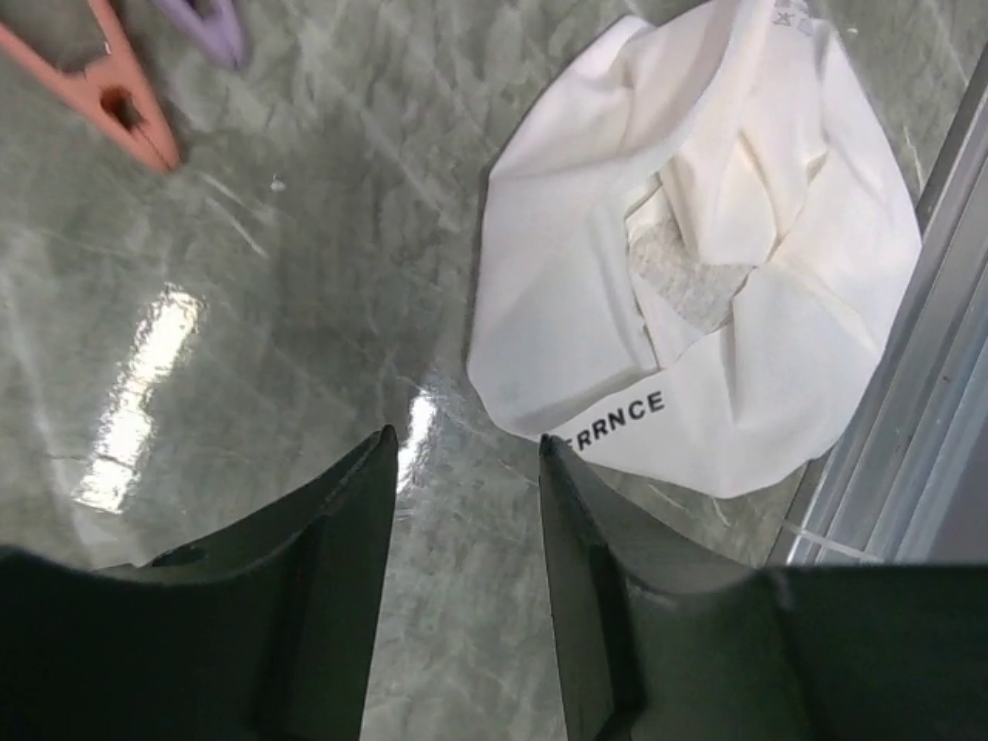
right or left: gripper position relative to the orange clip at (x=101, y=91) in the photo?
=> right
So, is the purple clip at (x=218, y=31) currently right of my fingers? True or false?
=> false
